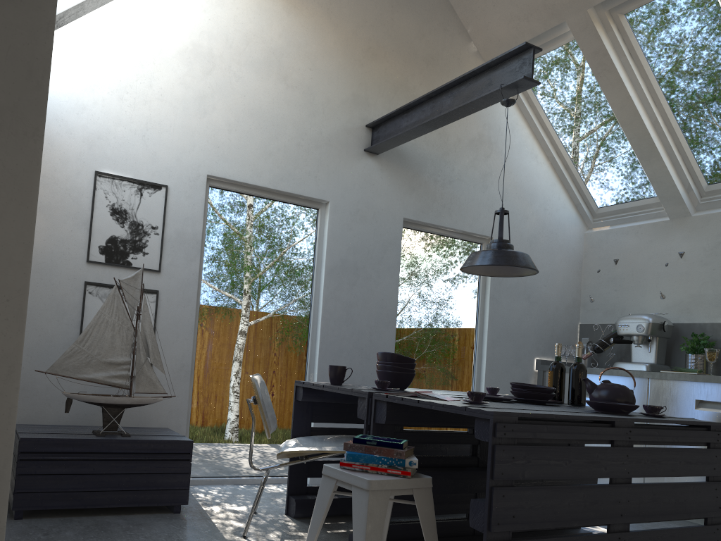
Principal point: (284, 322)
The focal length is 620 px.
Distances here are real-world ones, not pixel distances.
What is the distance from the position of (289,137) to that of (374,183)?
79cm

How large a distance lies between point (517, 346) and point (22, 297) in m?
4.59

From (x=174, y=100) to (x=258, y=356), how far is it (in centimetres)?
185

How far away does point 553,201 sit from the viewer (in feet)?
18.9

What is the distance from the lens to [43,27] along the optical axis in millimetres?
2077

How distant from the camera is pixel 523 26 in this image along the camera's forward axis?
16.2 feet

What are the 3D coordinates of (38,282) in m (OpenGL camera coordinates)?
(-1.49, 0.24, -3.73)

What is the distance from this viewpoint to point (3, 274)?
201 centimetres

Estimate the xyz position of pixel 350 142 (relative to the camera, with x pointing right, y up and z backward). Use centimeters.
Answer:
(52, 139, -476)

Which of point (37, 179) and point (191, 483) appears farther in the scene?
point (191, 483)

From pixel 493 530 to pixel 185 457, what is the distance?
181cm

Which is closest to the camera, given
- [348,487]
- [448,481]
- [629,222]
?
[348,487]

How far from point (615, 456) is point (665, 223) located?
357 cm

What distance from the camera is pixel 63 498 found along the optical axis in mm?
3182

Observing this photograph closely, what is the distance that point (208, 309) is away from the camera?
4319 millimetres

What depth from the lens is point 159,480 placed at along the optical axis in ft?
11.2

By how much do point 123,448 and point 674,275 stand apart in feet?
15.2

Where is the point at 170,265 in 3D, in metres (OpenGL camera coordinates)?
(-0.75, 0.38, -4.11)

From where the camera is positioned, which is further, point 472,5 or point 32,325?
point 472,5

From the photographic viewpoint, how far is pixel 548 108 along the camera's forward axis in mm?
5497

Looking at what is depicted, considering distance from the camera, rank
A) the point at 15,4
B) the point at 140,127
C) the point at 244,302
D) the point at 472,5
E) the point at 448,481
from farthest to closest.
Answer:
the point at 472,5 → the point at 244,302 → the point at 140,127 → the point at 448,481 → the point at 15,4

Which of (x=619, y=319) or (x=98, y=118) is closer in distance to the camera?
(x=98, y=118)

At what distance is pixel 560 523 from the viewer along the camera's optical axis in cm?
240
